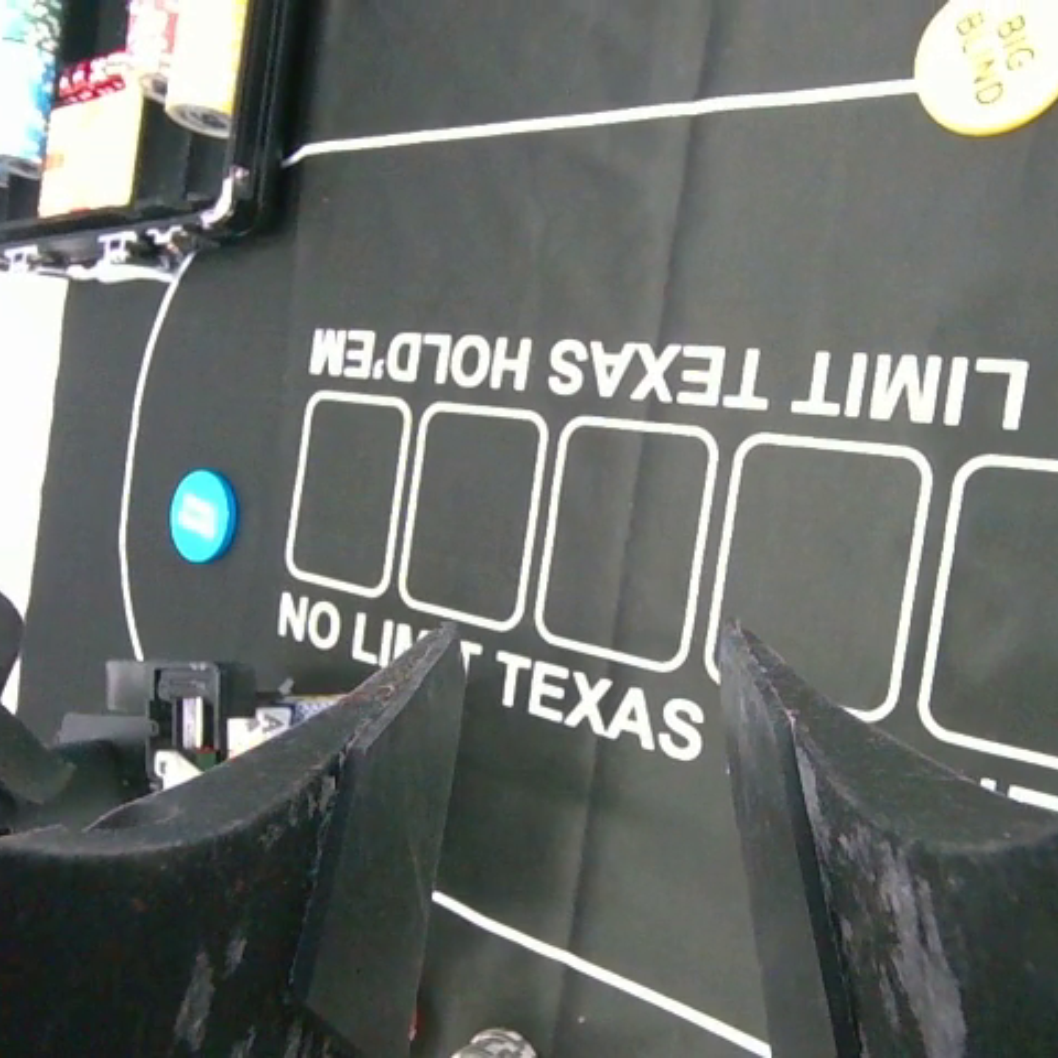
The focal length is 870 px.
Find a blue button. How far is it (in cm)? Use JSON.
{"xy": [206, 505], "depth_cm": 46.9}
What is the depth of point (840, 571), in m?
0.30
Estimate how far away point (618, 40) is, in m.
0.36
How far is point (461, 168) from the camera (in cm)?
39.5
